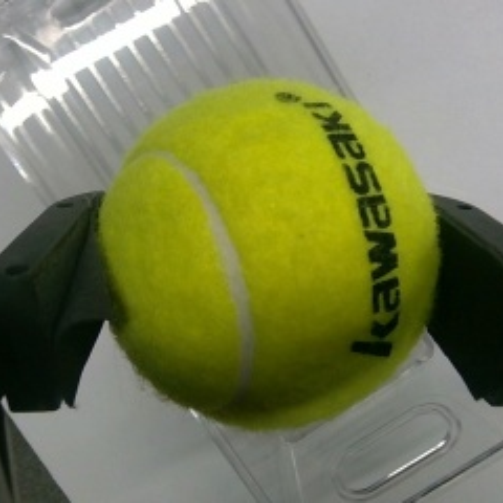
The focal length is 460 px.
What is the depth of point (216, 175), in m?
0.060
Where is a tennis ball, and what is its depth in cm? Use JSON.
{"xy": [269, 223], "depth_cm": 5.8}
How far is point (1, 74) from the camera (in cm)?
20.3
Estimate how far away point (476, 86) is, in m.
0.211
